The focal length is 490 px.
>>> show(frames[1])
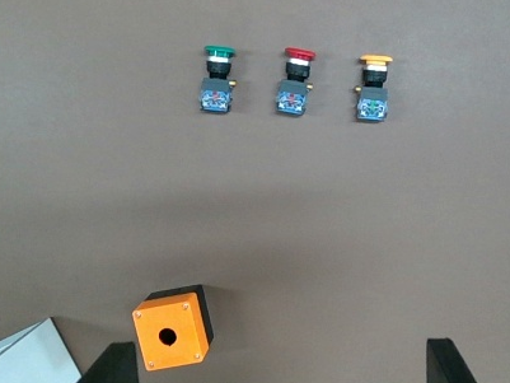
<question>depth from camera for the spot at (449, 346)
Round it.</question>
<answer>approximately 6in</answer>
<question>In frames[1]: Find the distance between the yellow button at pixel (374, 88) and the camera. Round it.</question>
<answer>approximately 23in</answer>
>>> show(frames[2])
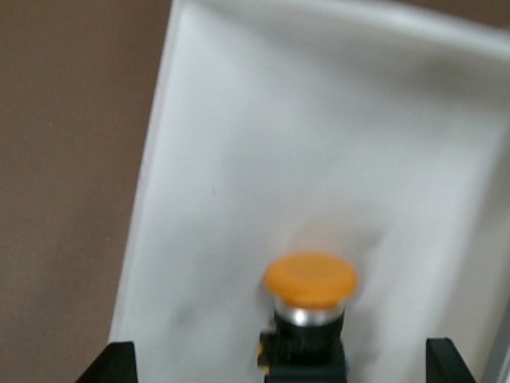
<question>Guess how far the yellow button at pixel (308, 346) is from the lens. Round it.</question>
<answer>approximately 9in</answer>
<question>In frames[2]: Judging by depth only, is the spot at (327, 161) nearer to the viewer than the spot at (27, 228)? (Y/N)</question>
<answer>Y</answer>
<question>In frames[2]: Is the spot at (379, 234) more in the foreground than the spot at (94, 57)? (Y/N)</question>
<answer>Y</answer>
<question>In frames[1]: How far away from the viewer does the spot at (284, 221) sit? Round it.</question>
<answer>approximately 25in</answer>
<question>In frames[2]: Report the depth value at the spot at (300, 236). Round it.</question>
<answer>approximately 9in</answer>
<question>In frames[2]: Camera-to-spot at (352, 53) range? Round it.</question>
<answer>approximately 7in</answer>
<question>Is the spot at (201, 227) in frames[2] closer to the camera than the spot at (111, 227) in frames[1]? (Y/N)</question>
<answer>Y</answer>
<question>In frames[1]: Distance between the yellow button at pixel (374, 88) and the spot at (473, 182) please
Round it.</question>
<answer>approximately 7in</answer>
